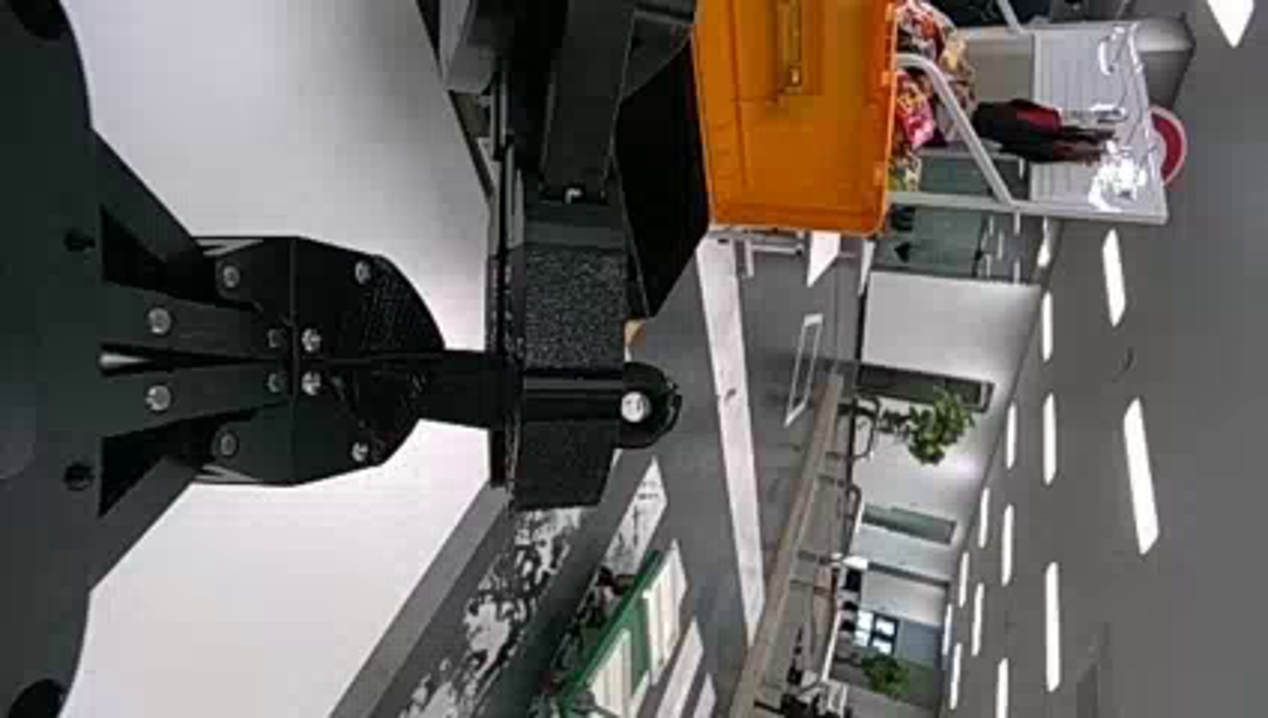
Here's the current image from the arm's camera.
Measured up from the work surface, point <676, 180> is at 11.4 cm.
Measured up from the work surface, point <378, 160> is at 0.0 cm.
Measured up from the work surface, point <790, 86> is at 22.4 cm.
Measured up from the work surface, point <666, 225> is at 10.6 cm.
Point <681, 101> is 12.9 cm above the work surface.
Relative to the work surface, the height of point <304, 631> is 0.0 cm.
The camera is 38.4 cm above the work surface.
